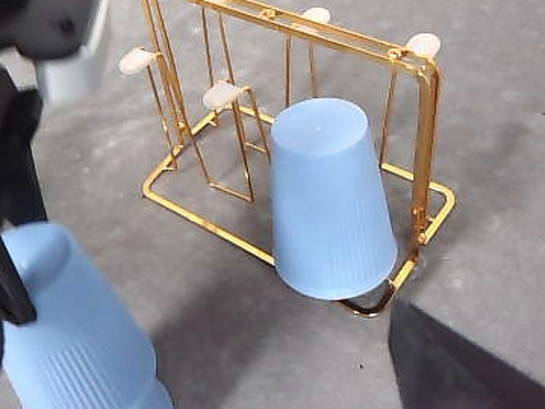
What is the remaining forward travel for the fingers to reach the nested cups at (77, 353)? Still 0.191 m.
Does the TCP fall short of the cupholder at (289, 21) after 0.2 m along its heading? yes
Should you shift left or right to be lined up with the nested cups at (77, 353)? Looks like left.
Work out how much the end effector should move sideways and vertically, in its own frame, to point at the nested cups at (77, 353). The gripper should go 0.062 m left and 0.150 m down.
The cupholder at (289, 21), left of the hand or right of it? I'm going with right.
